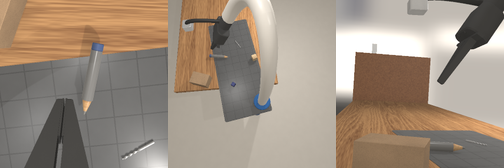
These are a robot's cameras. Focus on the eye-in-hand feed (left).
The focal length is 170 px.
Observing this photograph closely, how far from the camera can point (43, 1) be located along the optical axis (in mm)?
242

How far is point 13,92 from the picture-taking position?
278 mm

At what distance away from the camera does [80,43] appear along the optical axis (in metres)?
0.26

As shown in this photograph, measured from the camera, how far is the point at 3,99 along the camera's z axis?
281 millimetres

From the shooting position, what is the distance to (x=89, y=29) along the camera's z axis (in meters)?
0.25

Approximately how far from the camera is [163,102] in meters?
0.28

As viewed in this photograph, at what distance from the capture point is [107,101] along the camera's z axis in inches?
11.07
